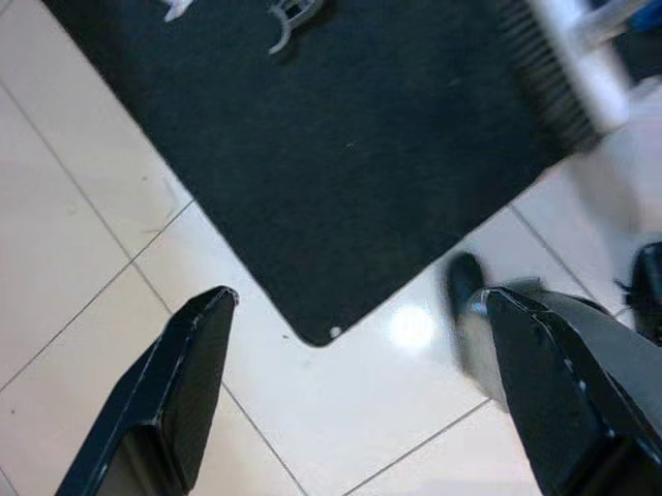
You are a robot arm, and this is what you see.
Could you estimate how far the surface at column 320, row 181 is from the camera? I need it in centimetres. It's 68.0 centimetres away.
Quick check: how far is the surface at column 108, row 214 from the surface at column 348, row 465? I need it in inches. It's about 25.7 inches.
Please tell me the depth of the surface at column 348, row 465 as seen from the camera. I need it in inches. The surface at column 348, row 465 sits about 28.1 inches away.
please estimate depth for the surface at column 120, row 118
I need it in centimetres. Around 80.6 centimetres.
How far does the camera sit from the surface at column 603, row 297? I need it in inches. Its depth is about 23.8 inches.
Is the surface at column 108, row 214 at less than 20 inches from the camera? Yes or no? No
